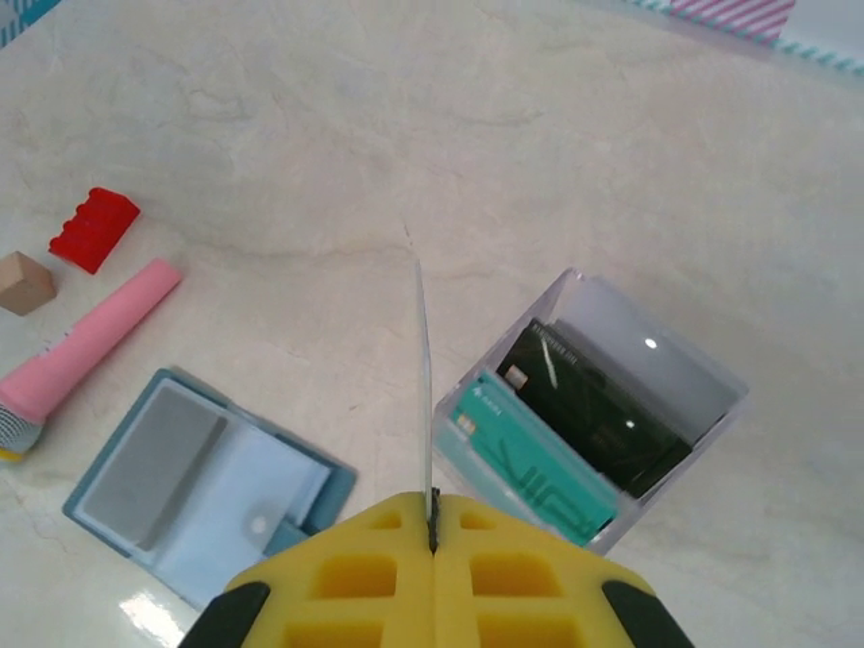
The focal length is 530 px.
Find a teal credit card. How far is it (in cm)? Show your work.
Location: (562, 489)
Opposite edges: (463, 394), (601, 527)
Apparent span = sqrt((601 - 463)^2 + (527 - 394)^2) = 192 px
True span: about 8.8 cm
Distance from the camera = focal length * true span / apparent span = 530 * 8.8 / 192 = 24.3 cm
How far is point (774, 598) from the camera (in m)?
0.252
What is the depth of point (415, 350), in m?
0.335
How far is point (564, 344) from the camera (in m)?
0.255
